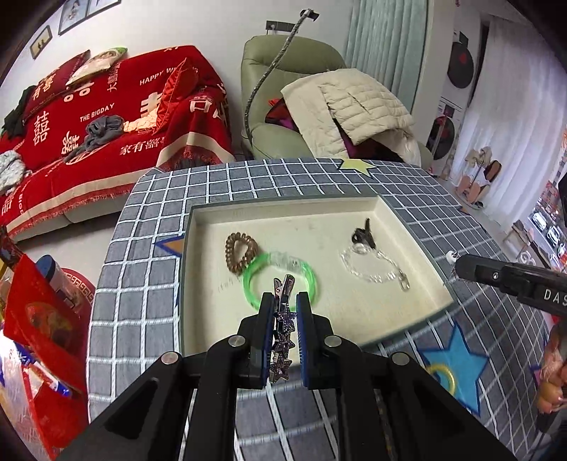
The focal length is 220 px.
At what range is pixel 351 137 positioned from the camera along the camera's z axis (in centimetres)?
64.9

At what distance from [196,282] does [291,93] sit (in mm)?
855

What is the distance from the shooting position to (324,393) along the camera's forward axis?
0.16 m

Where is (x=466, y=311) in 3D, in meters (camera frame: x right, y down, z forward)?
(0.258, 0.098, 0.220)

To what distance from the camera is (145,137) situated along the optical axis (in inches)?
31.46

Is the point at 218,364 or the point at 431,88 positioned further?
the point at 431,88

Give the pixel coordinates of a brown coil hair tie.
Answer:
(241, 250)

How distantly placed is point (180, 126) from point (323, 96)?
1.847ft

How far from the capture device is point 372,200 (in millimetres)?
338

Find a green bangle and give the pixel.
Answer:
[305,270]

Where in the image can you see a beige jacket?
(355, 102)

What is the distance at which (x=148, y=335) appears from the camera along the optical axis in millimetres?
176

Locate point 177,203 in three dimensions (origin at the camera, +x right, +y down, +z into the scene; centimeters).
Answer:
(-18.0, -6.6, 32.9)

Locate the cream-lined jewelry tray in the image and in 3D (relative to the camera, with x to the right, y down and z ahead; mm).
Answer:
(198, 219), at (-119, -32, 280)

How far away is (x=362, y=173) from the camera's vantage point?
0.46 m

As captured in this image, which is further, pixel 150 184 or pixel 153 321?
pixel 150 184

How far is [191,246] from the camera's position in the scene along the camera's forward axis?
0.24 meters

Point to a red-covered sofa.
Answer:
[106, 117]

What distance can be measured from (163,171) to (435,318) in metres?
0.58

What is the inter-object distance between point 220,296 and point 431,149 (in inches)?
78.60

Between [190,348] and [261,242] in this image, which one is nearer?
[190,348]

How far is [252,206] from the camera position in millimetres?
294

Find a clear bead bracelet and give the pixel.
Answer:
[371,265]
